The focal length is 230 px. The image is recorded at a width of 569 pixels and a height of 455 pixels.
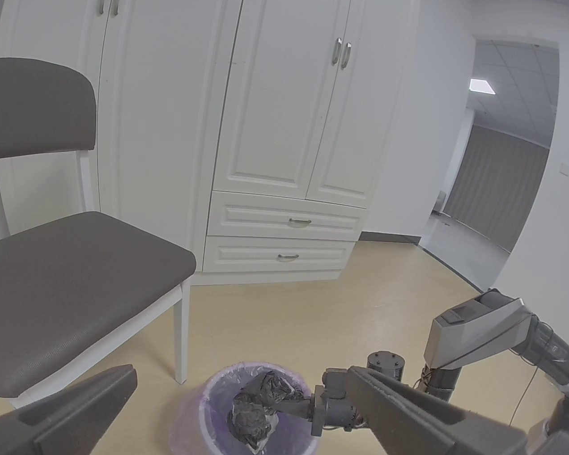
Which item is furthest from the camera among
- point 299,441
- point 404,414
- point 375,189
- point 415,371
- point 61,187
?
point 375,189

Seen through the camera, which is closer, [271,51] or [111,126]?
[111,126]

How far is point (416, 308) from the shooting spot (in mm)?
1287

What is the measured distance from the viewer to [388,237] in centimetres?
228.1

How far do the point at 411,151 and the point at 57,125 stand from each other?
225.3 cm

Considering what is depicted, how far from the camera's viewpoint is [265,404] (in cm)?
31.2

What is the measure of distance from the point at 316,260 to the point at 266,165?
571 mm

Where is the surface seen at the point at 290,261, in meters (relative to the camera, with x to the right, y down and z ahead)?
(0.031, 0.164, 1.124)

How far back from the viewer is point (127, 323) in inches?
10.94

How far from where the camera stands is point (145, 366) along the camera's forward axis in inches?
21.14

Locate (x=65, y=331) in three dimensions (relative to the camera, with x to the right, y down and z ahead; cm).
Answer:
(-24.6, 11.6, 17.3)

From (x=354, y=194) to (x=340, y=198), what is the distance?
81 millimetres

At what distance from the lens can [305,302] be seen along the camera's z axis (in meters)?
1.072

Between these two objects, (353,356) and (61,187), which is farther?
(353,356)

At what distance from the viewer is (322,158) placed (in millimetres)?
959

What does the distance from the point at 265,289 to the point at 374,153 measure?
819 millimetres

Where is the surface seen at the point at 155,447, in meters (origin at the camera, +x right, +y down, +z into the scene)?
(-0.283, 0.523, 0.341)

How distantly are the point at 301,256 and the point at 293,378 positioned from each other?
0.734 m

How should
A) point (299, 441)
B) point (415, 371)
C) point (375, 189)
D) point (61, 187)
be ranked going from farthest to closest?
point (375, 189)
point (415, 371)
point (61, 187)
point (299, 441)

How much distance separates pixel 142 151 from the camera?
0.647 metres

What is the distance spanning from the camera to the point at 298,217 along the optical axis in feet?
3.356

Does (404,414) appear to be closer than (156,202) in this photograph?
Yes

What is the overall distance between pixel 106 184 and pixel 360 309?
4.087 feet
